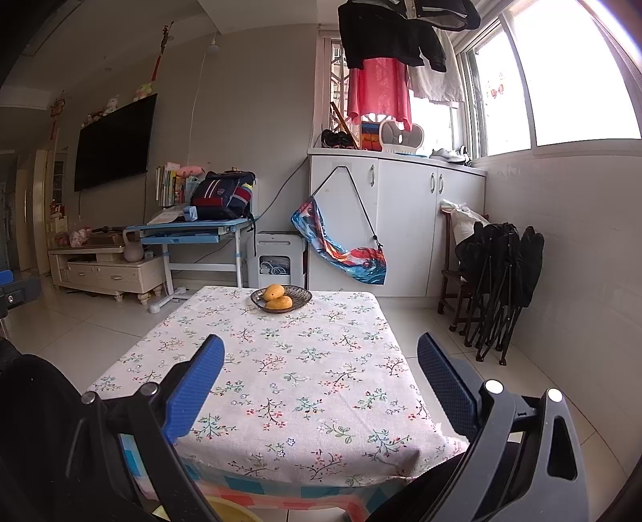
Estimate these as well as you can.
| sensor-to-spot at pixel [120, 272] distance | 4 feet |
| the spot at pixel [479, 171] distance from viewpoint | 4 feet |
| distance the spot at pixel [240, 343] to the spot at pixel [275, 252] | 4 feet |
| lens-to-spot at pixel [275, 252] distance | 5 feet |
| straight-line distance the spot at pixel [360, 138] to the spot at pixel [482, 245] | 4 feet |
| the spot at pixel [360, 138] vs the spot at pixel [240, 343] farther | the spot at pixel [360, 138] |
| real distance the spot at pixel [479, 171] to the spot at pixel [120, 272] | 9 feet |
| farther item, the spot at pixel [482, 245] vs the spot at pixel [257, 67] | the spot at pixel [257, 67] |
